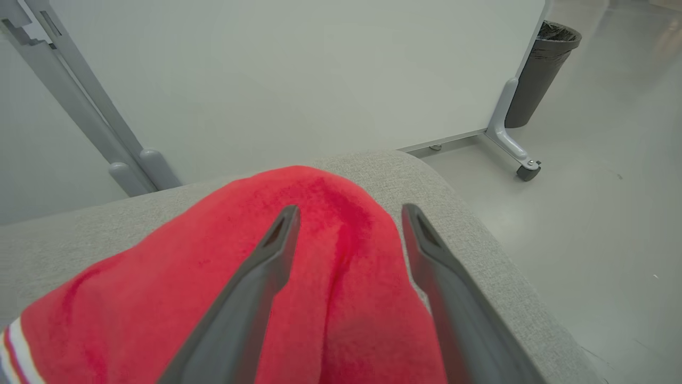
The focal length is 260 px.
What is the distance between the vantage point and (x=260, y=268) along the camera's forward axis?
0.261 feet

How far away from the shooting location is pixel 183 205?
23.0 cm

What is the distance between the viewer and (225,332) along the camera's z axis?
6.2cm

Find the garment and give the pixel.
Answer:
[213, 277]

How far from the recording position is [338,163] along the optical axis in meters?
0.281

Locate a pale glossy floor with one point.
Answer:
(613, 213)

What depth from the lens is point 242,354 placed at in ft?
0.203

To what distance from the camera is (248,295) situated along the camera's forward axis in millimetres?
72

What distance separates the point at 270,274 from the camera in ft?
0.264
